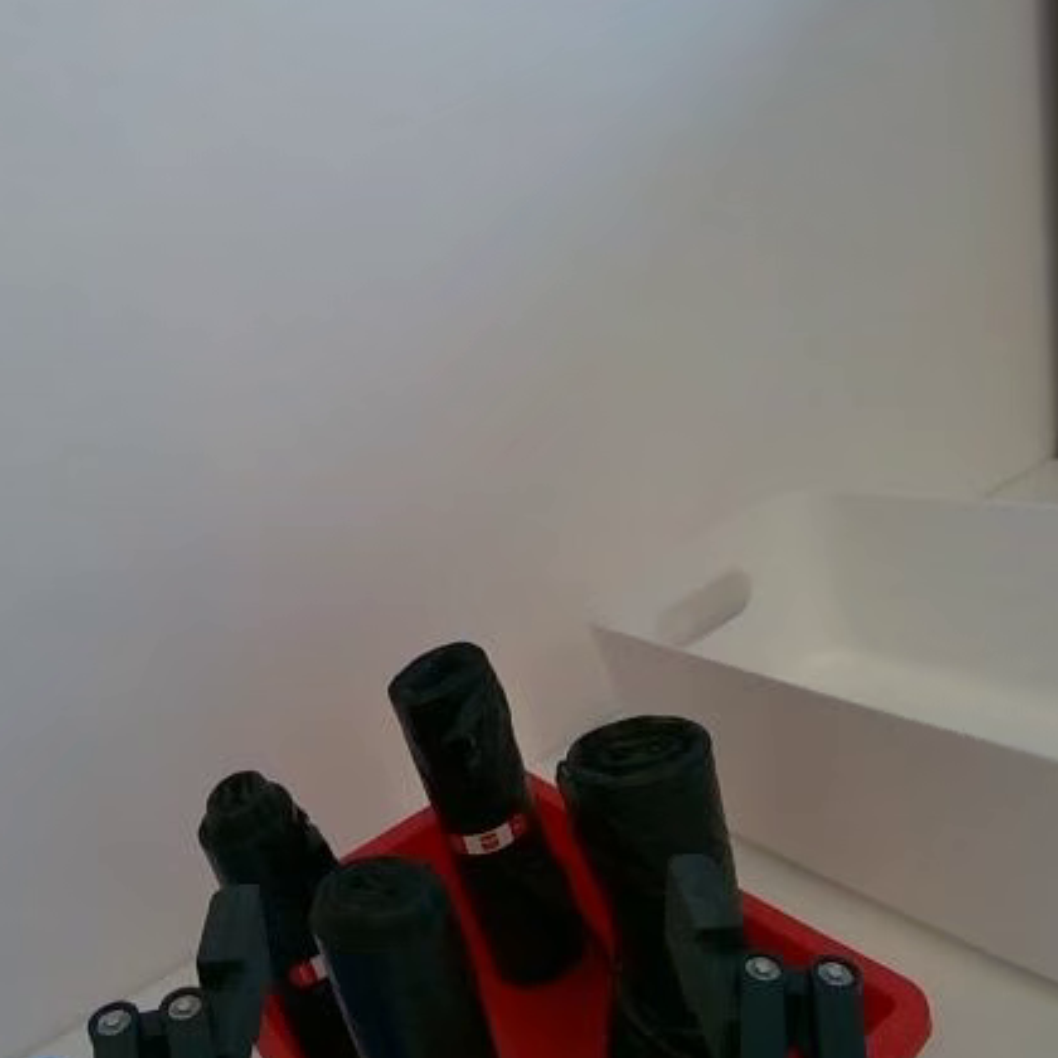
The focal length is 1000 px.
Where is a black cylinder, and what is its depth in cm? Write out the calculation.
Pixel: (452, 706)
Opposite edges: (443, 832), (530, 799)
Span in pixels = √((530 - 443)² + (832 - 799)²) = 93 px
Real span ≈ 4.0 cm
Depth = focal length × real span / span in pixels = 1000 × 4.0 / 93 = 43.0 cm
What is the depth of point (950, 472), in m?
0.792
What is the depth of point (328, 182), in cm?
50.6
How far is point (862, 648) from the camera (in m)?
0.610
